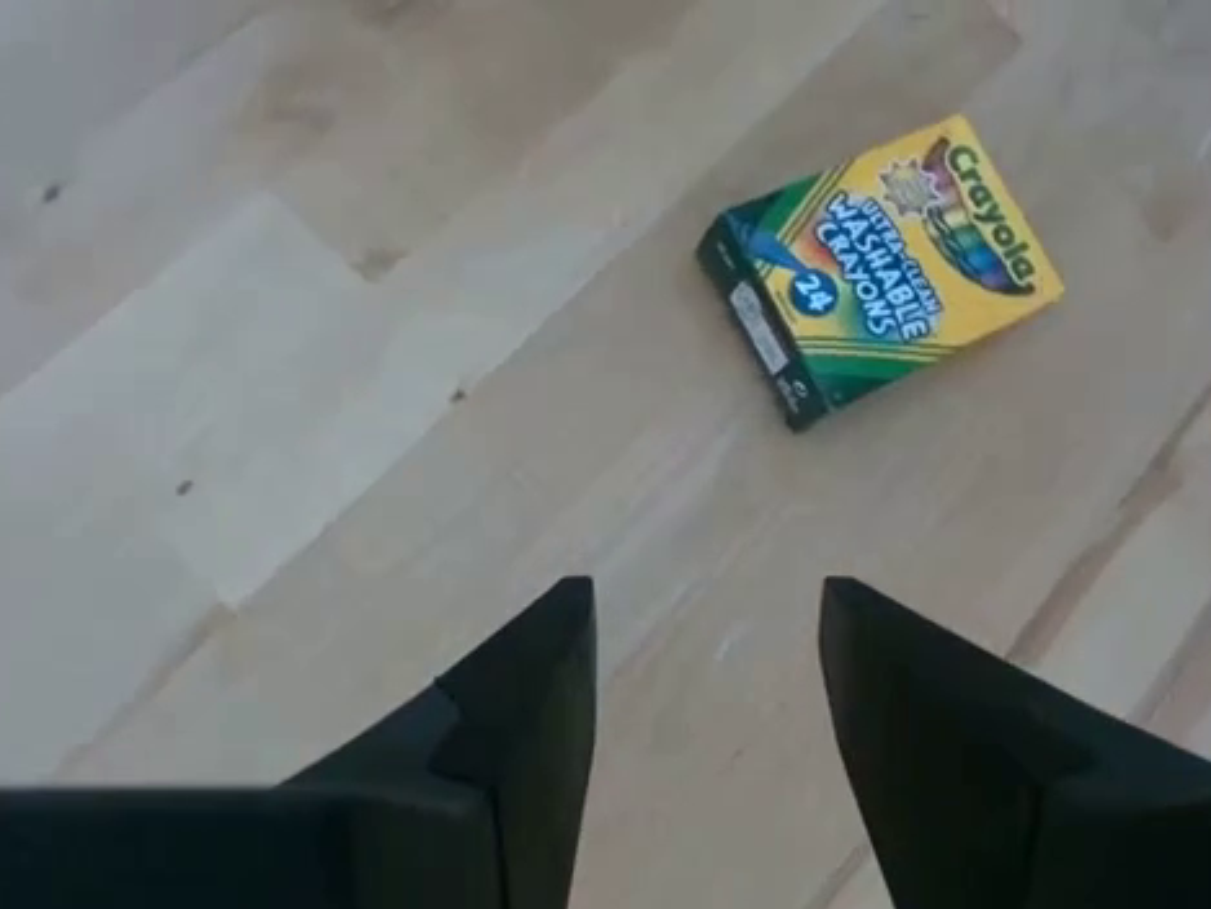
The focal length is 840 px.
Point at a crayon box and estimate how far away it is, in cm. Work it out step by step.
Location: (881, 267)
Edge pixels: (742, 331), (1009, 195)
Span in pixels = √((1009 − 742)² + (331 − 195)²) = 300 px
Real span ≈ 10.2 cm
Distance = focal length × real span / span in pixels = 840 × 10.2 / 300 = 28.6 cm
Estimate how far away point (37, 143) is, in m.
0.254
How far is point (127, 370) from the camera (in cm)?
24.8
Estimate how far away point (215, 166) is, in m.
0.262
